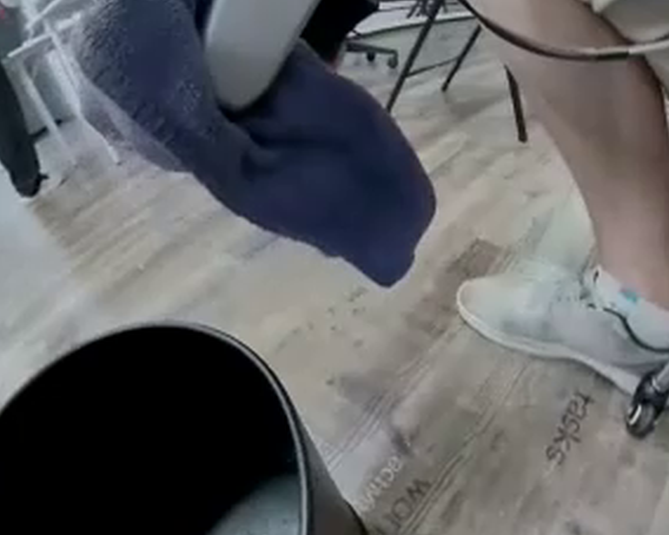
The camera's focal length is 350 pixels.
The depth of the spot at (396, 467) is 32.8 centimetres.
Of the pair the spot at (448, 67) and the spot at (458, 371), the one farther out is the spot at (448, 67).
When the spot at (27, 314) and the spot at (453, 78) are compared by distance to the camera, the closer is the spot at (27, 314).
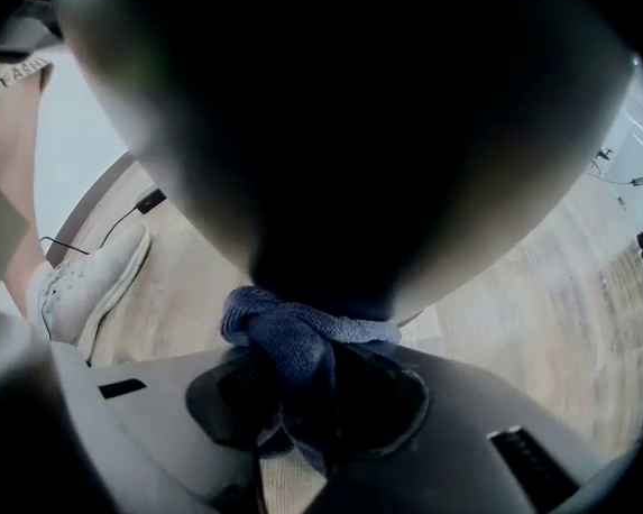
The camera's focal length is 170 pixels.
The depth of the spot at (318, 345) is 8.0 centimetres.
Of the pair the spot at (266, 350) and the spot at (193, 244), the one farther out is the spot at (193, 244).
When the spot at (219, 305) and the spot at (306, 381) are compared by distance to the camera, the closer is the spot at (306, 381).
